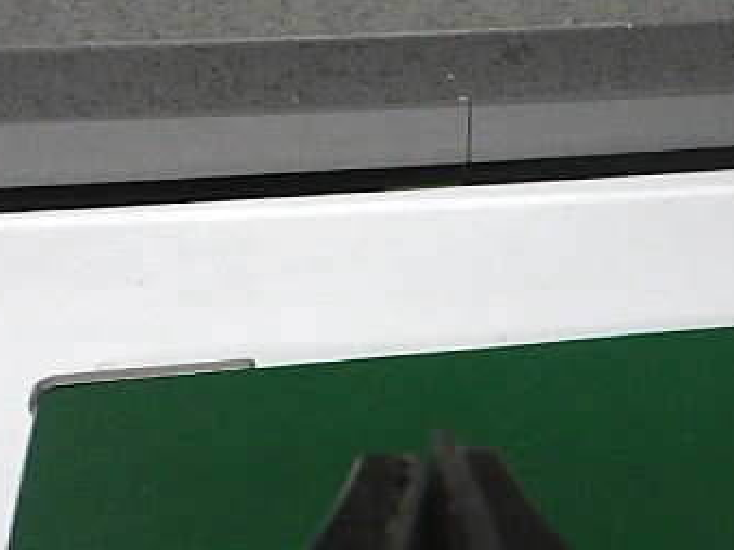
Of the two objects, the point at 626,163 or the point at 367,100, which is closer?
the point at 367,100

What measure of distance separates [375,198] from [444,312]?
0.313 ft

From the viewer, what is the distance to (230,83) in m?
0.530

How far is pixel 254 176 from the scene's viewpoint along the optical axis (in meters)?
0.579

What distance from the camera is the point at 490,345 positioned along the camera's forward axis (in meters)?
0.490

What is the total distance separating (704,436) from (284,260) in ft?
0.807

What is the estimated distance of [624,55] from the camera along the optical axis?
1.722 ft

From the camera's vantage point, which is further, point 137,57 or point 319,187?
point 319,187

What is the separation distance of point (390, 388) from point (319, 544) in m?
0.286

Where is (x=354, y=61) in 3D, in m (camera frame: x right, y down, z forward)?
(-0.006, -0.105, 0.522)

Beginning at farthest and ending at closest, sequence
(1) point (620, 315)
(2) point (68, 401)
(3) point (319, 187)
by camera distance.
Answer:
(3) point (319, 187), (1) point (620, 315), (2) point (68, 401)

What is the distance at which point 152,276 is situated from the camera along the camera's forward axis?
53.3cm

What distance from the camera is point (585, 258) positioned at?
0.530 meters

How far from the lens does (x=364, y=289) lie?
520 mm

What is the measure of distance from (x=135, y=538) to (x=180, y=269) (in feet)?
0.700

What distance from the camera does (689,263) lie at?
0.524 metres

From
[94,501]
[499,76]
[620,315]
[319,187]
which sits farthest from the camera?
[319,187]

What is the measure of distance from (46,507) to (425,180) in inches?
11.68

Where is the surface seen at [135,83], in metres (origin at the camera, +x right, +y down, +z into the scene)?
(-0.113, -0.094, 0.527)

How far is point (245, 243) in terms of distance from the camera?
1.800 ft

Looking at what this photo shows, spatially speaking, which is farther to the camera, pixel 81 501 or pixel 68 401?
pixel 68 401

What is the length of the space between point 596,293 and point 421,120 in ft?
0.425

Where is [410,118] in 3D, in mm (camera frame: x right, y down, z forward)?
(23, -82, 552)
